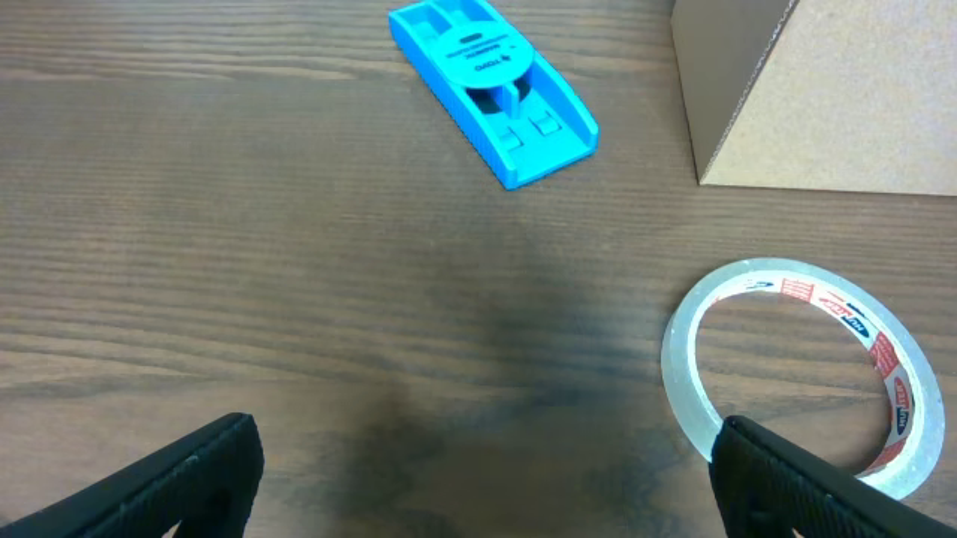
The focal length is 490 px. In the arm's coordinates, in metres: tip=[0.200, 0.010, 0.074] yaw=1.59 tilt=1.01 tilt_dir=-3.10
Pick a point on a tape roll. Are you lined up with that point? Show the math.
Tape roll: at (899, 471)
Where the gripper would land if lowered straight down: (486, 494)
Gap right in the picture ≈ 0.134 m
Gap up in the picture ≈ 0.004 m
Picture right, in the arm's axes = (cos(yaw), sin(yaw)) = (cos(1.59), sin(1.59)) = (-0.019, 1.000)
Picture up, in the arm's axes = (-sin(yaw), cos(yaw)) = (-1.000, -0.019)
Move = gap right × picture right + gap up × picture up = 0.134 × (-0.019, 1.000) + 0.004 × (-1.000, -0.019) = (-0.007, 0.134) m
Goal = tip + move = (0.200, 0.010) + (-0.007, 0.134) = (0.193, 0.144) m
Length of the move = √((-0.007)² + 0.134²) = 0.134 m
Lined up (within 0.02 m)? 0.134 ≥ 0.02, so no
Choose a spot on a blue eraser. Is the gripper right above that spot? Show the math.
Blue eraser: at (516, 109)
Where the gripper would land if lowered straight down: (486, 494)
Gap right in the picture ≈ 0.015 m
Gap up in the picture ≈ 0.174 m
Picture right, in the arm's axes = (cos(yaw), sin(yaw)) = (cos(1.59), sin(1.59)) = (-0.019, 1.000)
Picture up, in the arm's axes = (-sin(yaw), cos(yaw)) = (-1.000, -0.019)
Move = gap right × picture right + gap up × picture up = 0.015 × (-0.019, 1.000) + 0.174 × (-1.000, -0.019) = (-0.174, 0.012) m
Goal = tip + move = (0.200, 0.010) + (-0.174, 0.012) = (0.026, 0.022) m
Length of the move = √((-0.174)² + 0.012²) = 0.174 m
Lined up (within 0.02 m)? 0.174 ≥ 0.02, so no
